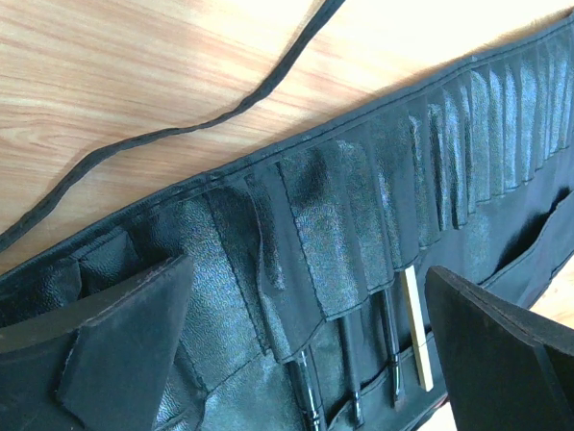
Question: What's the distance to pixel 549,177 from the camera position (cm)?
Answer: 30.5 cm.

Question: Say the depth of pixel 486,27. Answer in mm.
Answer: 220 mm.

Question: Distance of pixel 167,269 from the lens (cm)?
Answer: 13.0 cm.

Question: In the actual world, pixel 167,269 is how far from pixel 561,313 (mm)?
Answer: 440 mm.

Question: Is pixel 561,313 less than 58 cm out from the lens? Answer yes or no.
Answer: Yes.

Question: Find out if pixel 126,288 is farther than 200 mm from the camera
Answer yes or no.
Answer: No.

